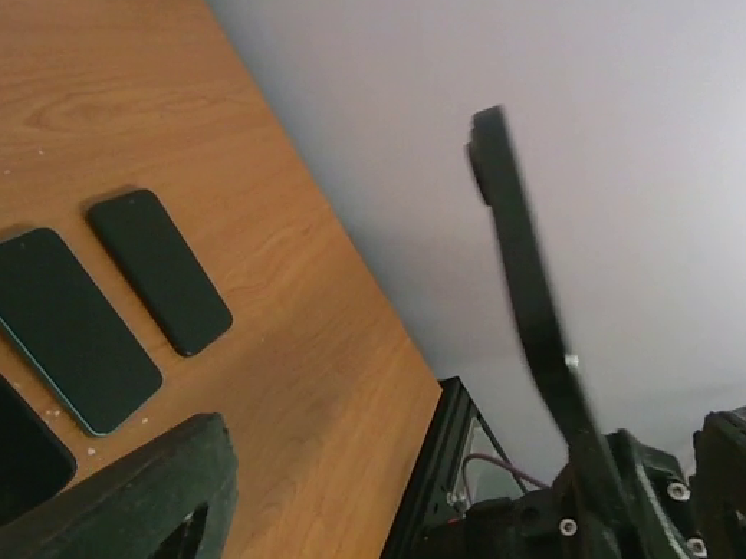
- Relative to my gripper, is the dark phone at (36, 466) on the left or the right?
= left
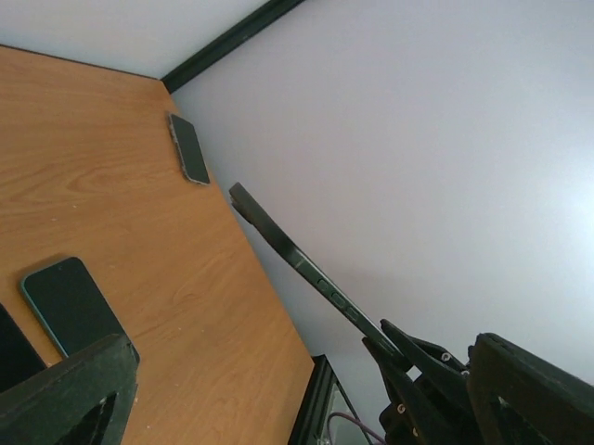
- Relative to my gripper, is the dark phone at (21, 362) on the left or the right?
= left
